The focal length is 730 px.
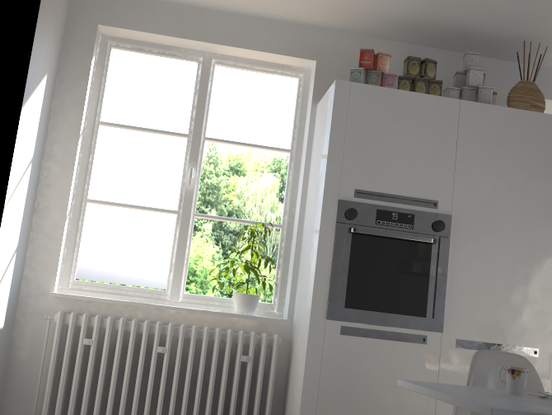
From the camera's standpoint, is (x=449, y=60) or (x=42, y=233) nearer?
(x=42, y=233)

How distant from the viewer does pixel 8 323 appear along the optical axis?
12.4 feet

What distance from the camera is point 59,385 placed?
377 cm

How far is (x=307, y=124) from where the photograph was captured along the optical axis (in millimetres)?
4355

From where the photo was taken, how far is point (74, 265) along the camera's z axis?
13.7 feet

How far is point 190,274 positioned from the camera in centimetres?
1277

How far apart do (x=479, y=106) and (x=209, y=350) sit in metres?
1.98

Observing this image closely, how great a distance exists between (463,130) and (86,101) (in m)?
2.10

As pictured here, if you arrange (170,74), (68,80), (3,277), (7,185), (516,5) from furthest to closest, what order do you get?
(170,74), (68,80), (516,5), (3,277), (7,185)

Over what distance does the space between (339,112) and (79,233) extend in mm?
1643

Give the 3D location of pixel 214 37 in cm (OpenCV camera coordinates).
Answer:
(-36, -100, 429)

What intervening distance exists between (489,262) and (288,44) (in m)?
1.72

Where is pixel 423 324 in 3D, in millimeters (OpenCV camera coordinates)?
(746, 593, 3695)

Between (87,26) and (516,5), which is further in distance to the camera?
(87,26)

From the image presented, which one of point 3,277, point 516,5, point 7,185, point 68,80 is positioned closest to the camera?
point 7,185

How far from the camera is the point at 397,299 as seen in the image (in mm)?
3707

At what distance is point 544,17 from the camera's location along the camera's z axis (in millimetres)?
3886

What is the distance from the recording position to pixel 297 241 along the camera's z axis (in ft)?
13.8

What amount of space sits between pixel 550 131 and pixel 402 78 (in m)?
0.86

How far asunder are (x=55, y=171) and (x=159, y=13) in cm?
109

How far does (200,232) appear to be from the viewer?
12.9 m

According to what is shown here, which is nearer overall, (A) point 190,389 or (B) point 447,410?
(B) point 447,410

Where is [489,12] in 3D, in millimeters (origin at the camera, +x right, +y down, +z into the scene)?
(1151, -1047, 3905)
